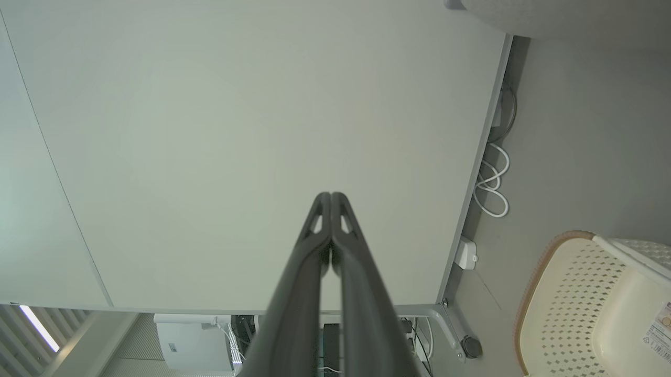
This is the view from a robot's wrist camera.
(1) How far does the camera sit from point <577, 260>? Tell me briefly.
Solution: The camera is 38 centimetres from point <577, 260>.
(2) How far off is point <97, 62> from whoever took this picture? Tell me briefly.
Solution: About 55 centimetres.
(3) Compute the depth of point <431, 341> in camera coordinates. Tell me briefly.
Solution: About 114 centimetres from the camera.
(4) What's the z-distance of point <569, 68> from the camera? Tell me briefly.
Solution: Roughly 50 centimetres.
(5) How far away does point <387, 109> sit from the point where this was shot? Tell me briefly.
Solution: 63 centimetres from the camera.
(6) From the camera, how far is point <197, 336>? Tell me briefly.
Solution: About 100 centimetres from the camera.
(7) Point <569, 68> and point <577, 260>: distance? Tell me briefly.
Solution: About 39 centimetres apart.
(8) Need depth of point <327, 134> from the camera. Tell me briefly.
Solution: I'd estimate 65 centimetres.
